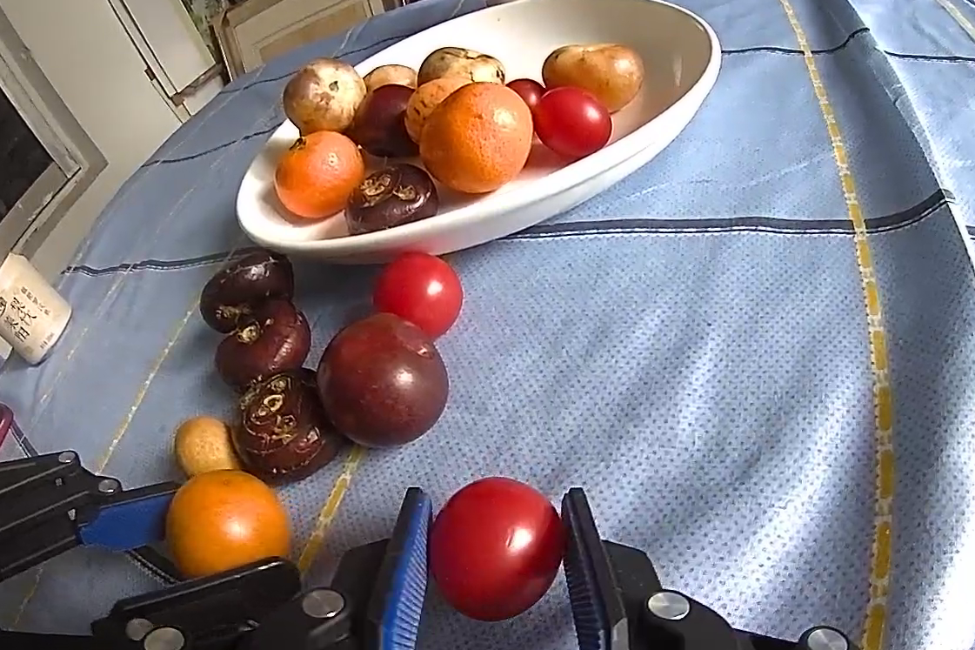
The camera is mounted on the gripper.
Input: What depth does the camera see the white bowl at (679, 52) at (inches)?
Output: It's about 8.8 inches away.
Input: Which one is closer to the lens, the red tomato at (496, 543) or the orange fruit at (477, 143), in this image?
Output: That's the red tomato.
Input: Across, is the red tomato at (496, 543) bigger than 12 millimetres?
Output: yes
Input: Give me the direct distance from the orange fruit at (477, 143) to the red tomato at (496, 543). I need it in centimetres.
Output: I get 14.4 centimetres.
